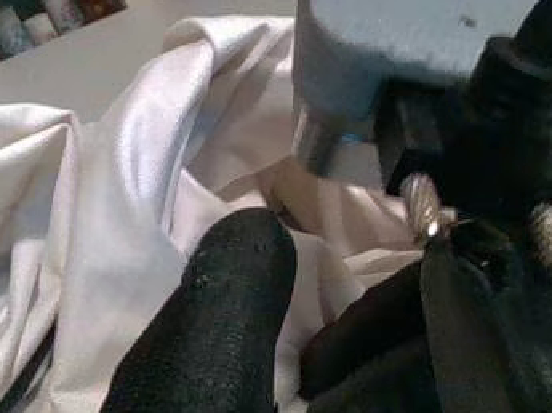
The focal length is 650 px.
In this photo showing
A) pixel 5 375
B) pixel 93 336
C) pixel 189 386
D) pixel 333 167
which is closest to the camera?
pixel 189 386

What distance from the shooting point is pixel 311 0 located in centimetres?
9.3

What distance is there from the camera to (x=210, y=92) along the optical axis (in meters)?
0.181

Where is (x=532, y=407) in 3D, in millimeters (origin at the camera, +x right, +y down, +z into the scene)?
(24, 19, 61)

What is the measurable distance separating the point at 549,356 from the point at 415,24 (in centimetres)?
5.1

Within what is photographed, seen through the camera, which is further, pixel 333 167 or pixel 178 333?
pixel 333 167

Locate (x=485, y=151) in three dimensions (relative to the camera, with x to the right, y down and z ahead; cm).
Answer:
(2.8, -0.7, 8.4)

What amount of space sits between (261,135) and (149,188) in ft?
0.176

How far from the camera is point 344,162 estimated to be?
0.355 feet

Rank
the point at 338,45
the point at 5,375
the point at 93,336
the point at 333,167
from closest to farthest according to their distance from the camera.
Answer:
the point at 338,45
the point at 333,167
the point at 93,336
the point at 5,375

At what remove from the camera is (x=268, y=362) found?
0.073m

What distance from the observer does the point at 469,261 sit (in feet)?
0.283

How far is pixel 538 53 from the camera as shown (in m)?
0.080

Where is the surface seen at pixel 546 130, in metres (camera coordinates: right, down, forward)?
(0.036, -0.010, 0.084)

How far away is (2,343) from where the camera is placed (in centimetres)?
19.2

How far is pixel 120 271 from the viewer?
5.78 inches

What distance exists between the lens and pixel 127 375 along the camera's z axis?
0.223ft

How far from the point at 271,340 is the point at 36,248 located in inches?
6.48

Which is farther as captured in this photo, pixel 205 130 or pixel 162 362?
pixel 205 130

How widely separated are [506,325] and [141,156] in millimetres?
103

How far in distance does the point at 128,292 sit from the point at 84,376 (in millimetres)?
24

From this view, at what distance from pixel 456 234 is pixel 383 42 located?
29mm

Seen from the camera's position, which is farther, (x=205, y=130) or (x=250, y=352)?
(x=205, y=130)
